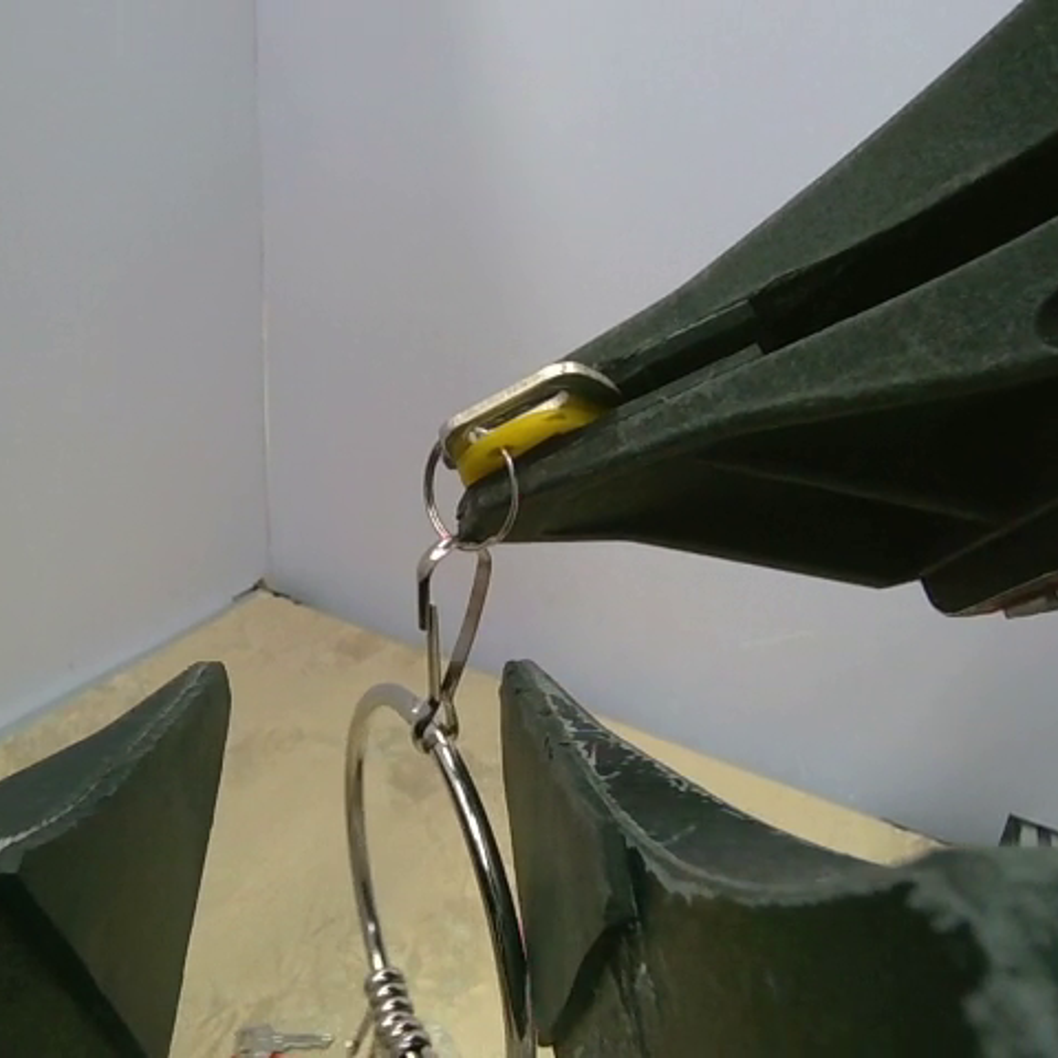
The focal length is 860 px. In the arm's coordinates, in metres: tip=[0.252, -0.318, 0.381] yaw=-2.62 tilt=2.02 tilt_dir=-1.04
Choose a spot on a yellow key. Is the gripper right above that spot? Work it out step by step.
Yellow key: pixel (499, 437)
Spot straight below the gripper: below the picture
Gap right in the picture ≈ 0.019 m
Gap up in the picture ≈ -0.007 m (as if seen from straight overhead; perspective puts the point's pixel above the landing spot)
Picture right, in the arm's axes = (cos(yaw), sin(yaw)) = (cos(-2.62), sin(-2.62)) = (-0.867, -0.498)
Picture up, in the arm's axes = (-sin(yaw), cos(yaw)) = (0.498, -0.867)
Move = gap right × picture right + gap up × picture up = 0.019 × (-0.867, -0.498) + (-0.007) × (0.498, -0.867) = (-0.020, -0.003) m
New position = tip + move = (0.252, -0.318) + (-0.020, -0.003) = (0.232, -0.321) m
Length of the move = √((-0.020)² + (-0.003)²) = 0.02022 m
Lined up (within 0.02 m)? 0.02022 ≥ 0.02, so no
